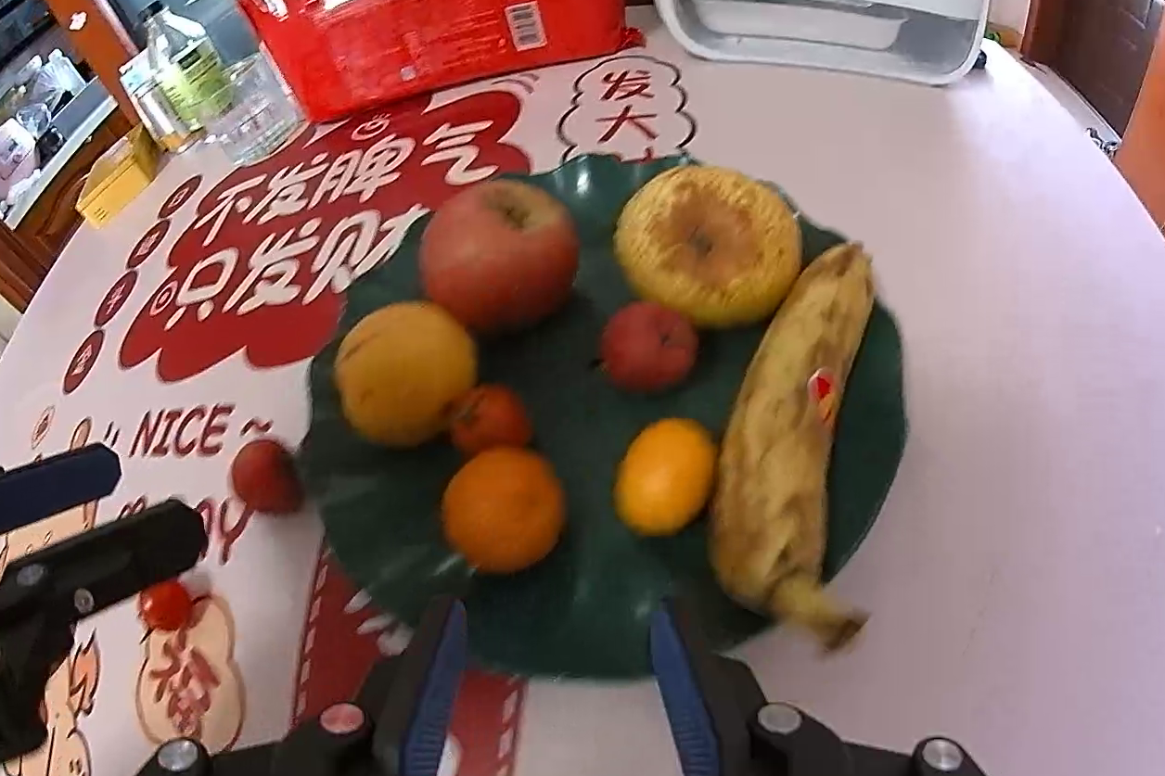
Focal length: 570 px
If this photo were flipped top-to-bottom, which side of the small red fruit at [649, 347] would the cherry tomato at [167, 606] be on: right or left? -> Left.
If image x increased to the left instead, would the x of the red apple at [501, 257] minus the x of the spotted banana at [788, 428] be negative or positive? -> Positive.
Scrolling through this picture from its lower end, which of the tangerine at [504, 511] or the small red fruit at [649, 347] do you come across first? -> The tangerine.
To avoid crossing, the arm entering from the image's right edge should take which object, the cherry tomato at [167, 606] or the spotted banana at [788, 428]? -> The spotted banana.
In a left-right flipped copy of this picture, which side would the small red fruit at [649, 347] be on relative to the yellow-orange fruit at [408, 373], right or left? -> Left.
